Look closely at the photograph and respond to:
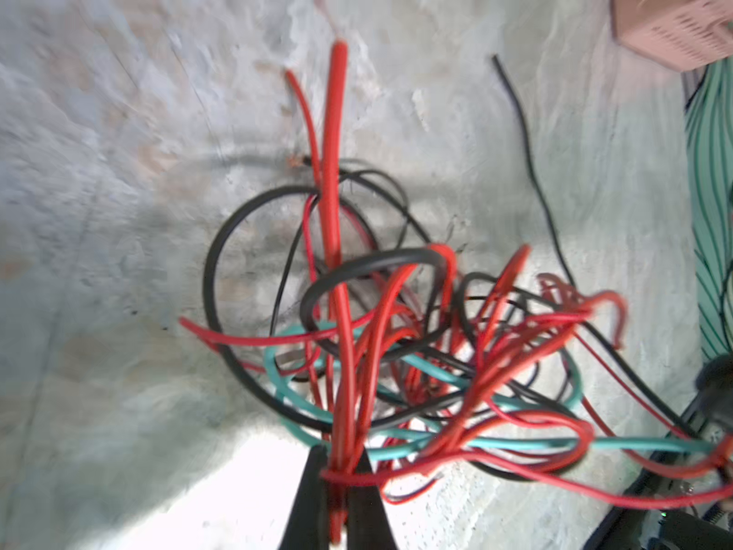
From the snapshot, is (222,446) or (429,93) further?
(429,93)

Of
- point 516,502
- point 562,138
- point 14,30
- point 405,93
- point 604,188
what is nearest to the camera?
point 14,30

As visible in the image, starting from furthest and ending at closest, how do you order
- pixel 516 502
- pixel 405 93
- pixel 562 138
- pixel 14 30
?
pixel 562 138, pixel 516 502, pixel 405 93, pixel 14 30

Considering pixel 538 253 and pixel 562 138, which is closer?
pixel 538 253

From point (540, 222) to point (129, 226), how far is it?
0.25 m

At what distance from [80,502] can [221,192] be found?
10.5 centimetres

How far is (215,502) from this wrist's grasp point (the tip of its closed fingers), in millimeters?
56

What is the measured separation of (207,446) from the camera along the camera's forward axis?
10.7 cm

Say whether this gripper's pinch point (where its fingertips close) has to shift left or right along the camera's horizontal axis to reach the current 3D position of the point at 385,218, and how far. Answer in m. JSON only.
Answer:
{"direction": "right", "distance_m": 0.019}

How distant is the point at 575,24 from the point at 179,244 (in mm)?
339

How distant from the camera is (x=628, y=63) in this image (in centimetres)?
33.4

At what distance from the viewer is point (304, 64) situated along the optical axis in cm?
13.4

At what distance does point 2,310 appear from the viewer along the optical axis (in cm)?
7.8

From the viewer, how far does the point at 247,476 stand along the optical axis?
0.12 metres

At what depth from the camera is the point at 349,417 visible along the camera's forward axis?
0.07 metres

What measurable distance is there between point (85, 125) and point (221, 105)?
0.04 meters

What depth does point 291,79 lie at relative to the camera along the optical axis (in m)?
0.13

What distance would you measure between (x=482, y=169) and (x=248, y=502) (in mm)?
206

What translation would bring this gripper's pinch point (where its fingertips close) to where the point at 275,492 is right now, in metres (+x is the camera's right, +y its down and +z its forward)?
(-0.028, 0.030, 0.029)

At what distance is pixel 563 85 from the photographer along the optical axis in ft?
0.86

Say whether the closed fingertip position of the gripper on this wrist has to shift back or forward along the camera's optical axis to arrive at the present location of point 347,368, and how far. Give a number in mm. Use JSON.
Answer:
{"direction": "back", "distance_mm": 21}

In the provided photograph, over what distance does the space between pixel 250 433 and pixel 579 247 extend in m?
0.28

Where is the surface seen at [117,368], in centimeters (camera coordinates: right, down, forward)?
(-8.2, 2.9, 9.2)

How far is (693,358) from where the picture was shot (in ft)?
1.45

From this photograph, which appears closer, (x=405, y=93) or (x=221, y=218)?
(x=221, y=218)

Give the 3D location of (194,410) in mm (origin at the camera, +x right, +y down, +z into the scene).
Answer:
(-63, 46, 105)

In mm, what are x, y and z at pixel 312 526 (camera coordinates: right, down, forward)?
(-12, 49, 62)
